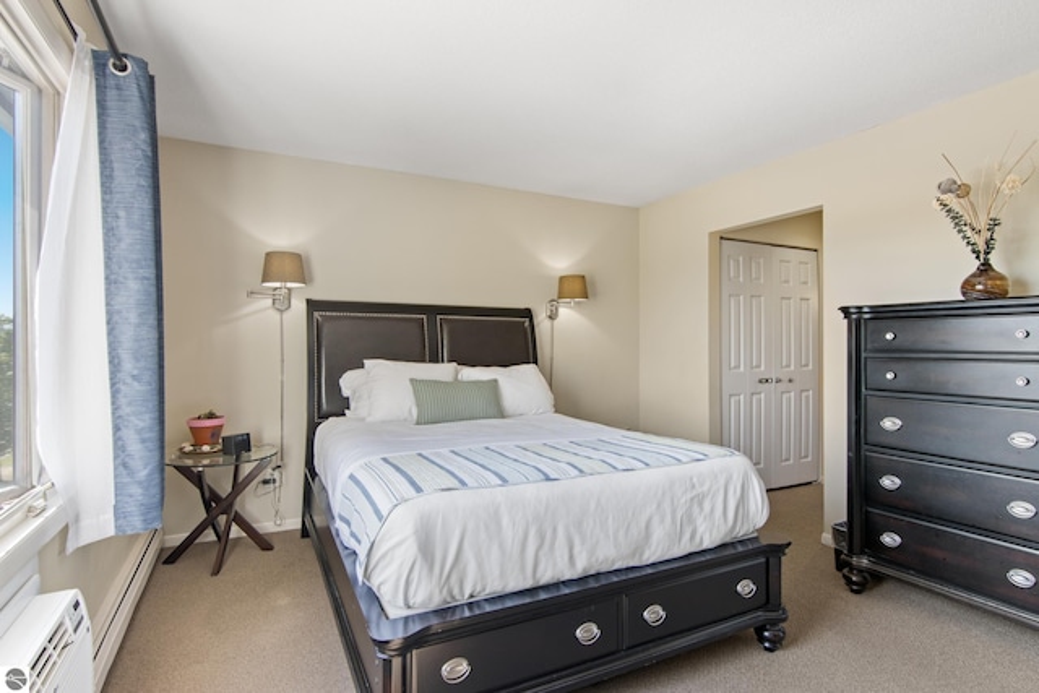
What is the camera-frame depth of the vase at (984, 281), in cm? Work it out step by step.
Edges: (960, 285), (1009, 284)
True size across the line of sight ≈ 21.9 cm
Size in the image = √((1009 - 960)² + (285 - 284)²) = 49 px
Focal length ≈ 520 px
Depth = focal length × true size / size in the image = 520 × 21.9 / 49 = 232.4 cm
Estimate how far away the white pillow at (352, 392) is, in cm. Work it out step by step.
Edges: (354, 369), (354, 417)
True size across the line of sight ≈ 31.3 cm
Size in the image = 417 - 369 = 48 px
Depth = focal length × true size / size in the image = 520 × 31.3 / 48 = 339.1 cm
